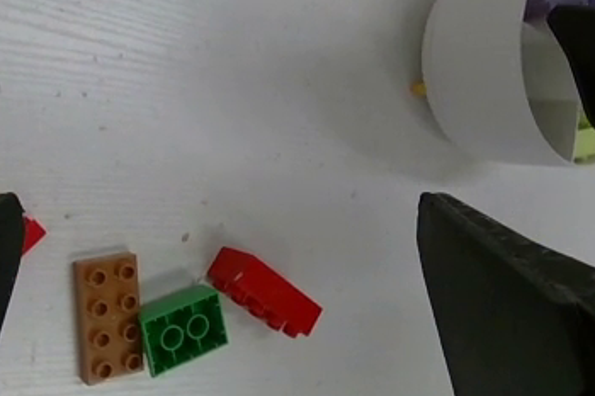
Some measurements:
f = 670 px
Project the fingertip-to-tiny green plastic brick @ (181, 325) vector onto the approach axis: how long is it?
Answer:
6.4cm
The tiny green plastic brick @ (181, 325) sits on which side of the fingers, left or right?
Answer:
Left
